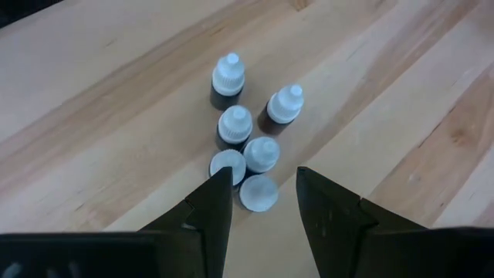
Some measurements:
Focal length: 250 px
Query: Give the lateral move that would center the gripper on the cap @ (258,194).
Result: 0.2 inches to the left.
Query: To point my fingers straight at the cap @ (258,194), up or down in my image?
Result: Down.
Query: Gripper-to-small white-capped bottle @ (261,151) alignment offset, please.
Result: 0.1 inches to the left; 0.4 inches up.
Query: What advance is still needed to bring the fingertips level with the small white-capped bottle @ (261,151)?
Result: Roughly 0.4 inches.
